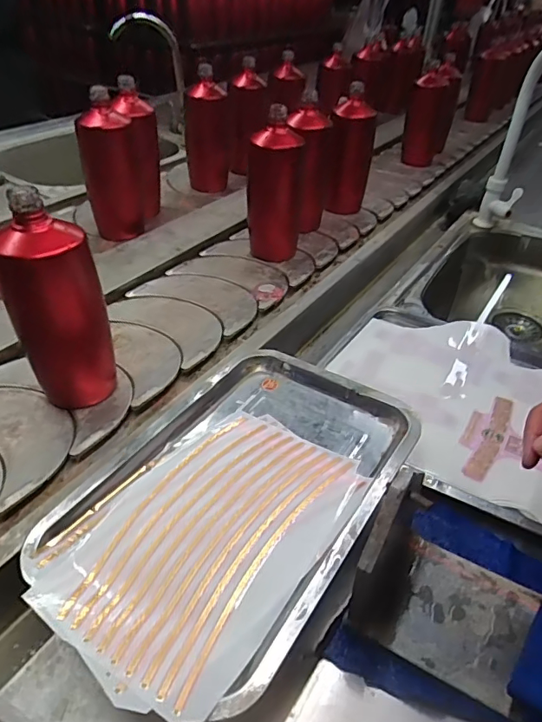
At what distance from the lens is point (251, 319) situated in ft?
2.120

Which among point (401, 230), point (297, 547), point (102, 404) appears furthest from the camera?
point (401, 230)

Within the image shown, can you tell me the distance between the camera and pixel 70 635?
30.8 centimetres

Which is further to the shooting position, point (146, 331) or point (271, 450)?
point (146, 331)

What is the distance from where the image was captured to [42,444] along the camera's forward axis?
0.476 metres

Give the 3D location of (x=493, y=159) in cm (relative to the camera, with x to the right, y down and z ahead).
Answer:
(54.9, -49.6, 123.3)

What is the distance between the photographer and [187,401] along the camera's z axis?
48.2 centimetres

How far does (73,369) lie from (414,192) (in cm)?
83.3

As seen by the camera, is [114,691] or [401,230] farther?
[401,230]

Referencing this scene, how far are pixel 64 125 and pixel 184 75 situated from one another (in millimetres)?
323

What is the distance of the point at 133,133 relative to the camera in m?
0.796

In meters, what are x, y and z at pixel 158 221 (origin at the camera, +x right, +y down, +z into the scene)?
(-0.203, -0.252, 0.925)

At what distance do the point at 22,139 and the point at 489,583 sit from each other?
1.384 meters

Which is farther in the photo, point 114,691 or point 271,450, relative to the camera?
point 271,450

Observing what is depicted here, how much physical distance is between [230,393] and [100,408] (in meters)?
0.134

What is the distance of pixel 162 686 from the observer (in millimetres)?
286

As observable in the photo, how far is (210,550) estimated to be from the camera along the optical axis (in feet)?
1.194

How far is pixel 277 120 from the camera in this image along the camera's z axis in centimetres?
69.1

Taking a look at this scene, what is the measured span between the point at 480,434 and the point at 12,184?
104.1 centimetres

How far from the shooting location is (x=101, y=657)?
11.75 inches

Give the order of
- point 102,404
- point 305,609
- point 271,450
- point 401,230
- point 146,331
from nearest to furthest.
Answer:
point 305,609 < point 271,450 < point 102,404 < point 146,331 < point 401,230

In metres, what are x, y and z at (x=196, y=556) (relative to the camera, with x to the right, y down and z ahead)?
(-0.054, 0.142, 0.360)

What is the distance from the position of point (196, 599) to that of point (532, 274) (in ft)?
2.800
